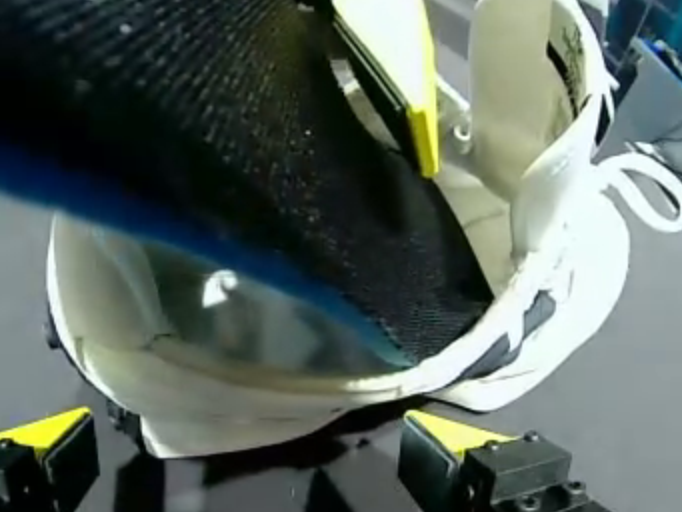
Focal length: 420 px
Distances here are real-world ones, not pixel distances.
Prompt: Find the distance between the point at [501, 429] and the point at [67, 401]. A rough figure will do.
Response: The distance is about 21 cm.

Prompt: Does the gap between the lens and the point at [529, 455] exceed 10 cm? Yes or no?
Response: No

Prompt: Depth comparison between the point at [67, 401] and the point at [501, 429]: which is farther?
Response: The point at [501, 429], by depth.

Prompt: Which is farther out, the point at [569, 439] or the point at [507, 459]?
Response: The point at [569, 439], by depth.

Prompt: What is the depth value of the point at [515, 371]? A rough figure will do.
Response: I'd estimate 18 cm.

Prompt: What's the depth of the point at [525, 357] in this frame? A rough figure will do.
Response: It's 18 cm away.

